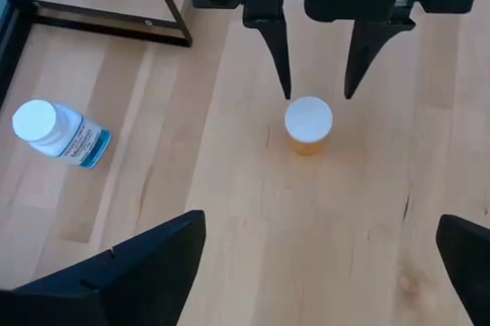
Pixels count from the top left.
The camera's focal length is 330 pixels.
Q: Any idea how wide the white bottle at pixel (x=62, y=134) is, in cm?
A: 4.9 centimeters
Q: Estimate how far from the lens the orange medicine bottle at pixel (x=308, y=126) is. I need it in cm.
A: 30.9 centimeters
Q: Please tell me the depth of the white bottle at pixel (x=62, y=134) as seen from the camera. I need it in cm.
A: 30.5 centimeters
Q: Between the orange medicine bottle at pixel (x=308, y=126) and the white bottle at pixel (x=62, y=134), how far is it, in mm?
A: 231 millimeters
